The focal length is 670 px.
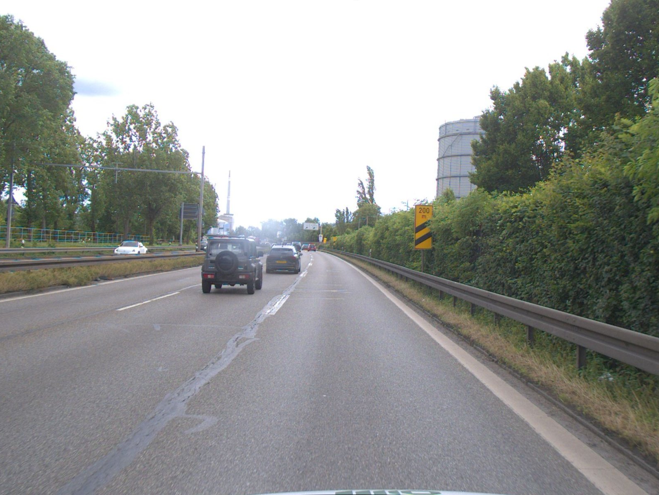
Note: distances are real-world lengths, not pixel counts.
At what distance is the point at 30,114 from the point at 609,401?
4427 centimetres

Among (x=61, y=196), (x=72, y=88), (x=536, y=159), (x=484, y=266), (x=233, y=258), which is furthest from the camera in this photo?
(x=61, y=196)

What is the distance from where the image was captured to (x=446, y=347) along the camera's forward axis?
34.2 ft

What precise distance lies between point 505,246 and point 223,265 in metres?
9.10

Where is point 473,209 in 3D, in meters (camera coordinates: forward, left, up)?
(16.91, -3.68, 0.93)

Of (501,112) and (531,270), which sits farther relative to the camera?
(501,112)

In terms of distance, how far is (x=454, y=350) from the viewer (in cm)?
1017

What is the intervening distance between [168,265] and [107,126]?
4966 cm

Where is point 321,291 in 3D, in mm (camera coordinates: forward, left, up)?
(22822, 260, -1426)

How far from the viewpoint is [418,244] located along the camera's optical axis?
76.3 ft

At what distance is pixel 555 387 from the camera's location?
23.0 feet

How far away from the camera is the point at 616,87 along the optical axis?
17359 mm

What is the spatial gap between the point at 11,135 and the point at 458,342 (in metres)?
44.9

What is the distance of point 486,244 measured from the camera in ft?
50.2

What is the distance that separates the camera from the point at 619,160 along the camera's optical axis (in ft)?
25.9

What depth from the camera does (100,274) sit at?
25.7 metres

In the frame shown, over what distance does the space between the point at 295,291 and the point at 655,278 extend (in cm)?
1617

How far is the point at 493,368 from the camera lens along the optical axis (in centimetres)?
861

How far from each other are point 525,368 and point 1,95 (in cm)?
4096

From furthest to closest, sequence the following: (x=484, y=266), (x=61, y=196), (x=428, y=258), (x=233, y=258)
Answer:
(x=61, y=196), (x=428, y=258), (x=233, y=258), (x=484, y=266)

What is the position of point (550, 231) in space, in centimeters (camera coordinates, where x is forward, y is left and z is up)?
(1104, -371, 26)

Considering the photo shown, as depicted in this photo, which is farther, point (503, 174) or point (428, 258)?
point (503, 174)

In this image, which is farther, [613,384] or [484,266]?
[484,266]
